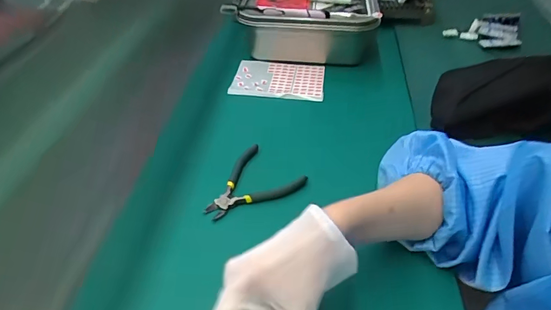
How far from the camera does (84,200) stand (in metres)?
0.807

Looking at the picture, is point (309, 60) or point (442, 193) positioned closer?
point (442, 193)

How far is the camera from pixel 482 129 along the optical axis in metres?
0.527

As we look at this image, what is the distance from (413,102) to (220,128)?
0.390 m

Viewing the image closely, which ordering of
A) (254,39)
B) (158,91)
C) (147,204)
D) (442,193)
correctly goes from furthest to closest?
(147,204)
(158,91)
(254,39)
(442,193)

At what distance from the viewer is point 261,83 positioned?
2.180 feet

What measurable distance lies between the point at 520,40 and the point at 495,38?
4.3 cm

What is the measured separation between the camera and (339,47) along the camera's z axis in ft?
2.233

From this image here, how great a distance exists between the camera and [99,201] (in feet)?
2.677

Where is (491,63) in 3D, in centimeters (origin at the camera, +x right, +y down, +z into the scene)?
(31.4, -13.3, 57.4)

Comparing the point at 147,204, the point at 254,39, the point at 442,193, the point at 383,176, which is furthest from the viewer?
the point at 147,204

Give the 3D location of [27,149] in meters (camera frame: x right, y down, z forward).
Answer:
(-0.466, -0.010, 0.720)

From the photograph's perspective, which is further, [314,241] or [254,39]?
[254,39]

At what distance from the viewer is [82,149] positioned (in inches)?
29.72

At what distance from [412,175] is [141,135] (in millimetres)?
541

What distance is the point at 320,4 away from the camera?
701 mm

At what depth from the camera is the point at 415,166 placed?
42.8 cm

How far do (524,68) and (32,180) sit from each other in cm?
85.0

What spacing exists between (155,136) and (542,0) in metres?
0.958

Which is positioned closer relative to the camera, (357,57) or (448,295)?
(448,295)

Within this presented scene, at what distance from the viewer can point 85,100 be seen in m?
0.697

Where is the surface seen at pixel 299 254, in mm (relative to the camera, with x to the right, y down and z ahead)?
(17, 72, 288)

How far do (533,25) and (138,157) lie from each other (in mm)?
826
